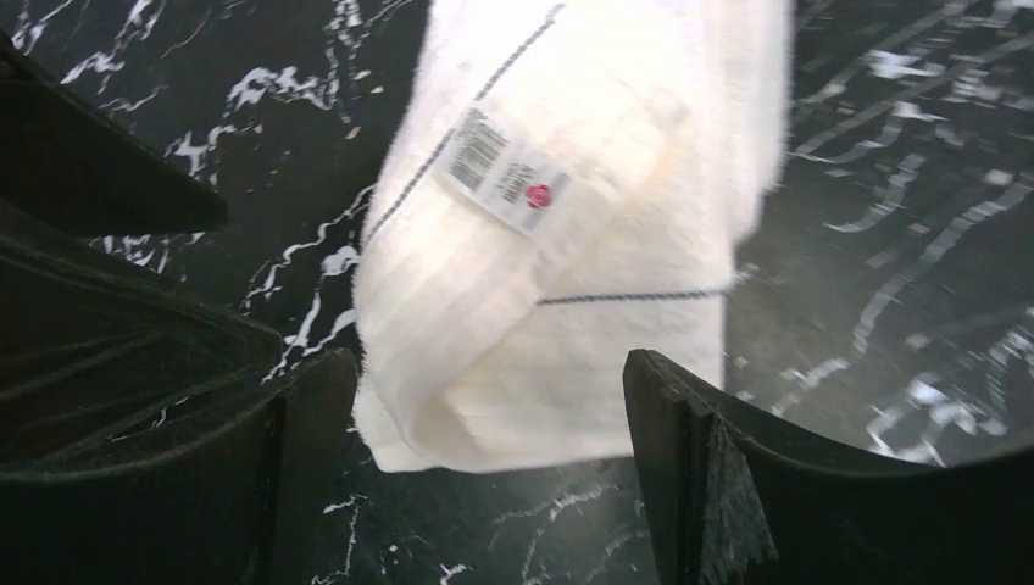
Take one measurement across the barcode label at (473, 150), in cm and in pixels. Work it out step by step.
Real span ≈ 2.3 cm
Edges: (455, 178), (491, 126)
Apparent span = √((491 - 455)² + (178 - 126)²) = 63 px
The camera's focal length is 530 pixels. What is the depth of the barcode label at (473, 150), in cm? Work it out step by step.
Distance = focal length × real span / apparent span = 530 × 2.3 / 63 = 19.3 cm
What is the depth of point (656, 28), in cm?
19.0
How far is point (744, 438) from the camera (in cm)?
8.1
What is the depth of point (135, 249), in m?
0.298
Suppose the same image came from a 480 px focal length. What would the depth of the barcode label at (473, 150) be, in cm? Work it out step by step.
Distance = focal length × real span / apparent span = 480 × 2.3 / 63 = 17.5 cm
